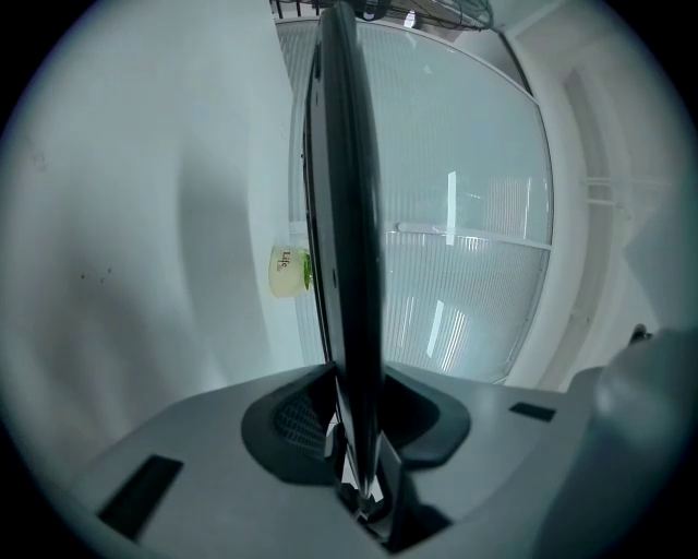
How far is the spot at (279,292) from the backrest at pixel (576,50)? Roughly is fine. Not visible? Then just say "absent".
absent
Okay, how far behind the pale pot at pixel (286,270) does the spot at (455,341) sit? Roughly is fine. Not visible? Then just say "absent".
397 mm
